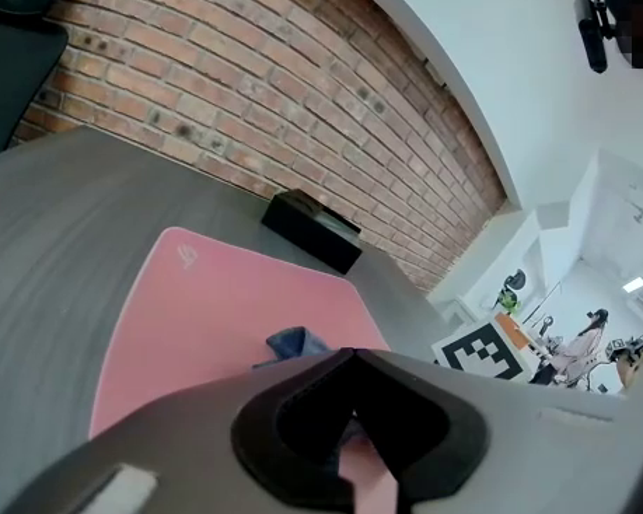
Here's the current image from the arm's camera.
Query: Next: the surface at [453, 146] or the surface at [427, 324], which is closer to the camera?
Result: It looks like the surface at [427, 324] is nearer.
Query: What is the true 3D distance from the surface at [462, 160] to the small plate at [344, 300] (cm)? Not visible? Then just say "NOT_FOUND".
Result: NOT_FOUND
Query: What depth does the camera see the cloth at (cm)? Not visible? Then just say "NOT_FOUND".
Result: The depth is 24.2 centimeters.
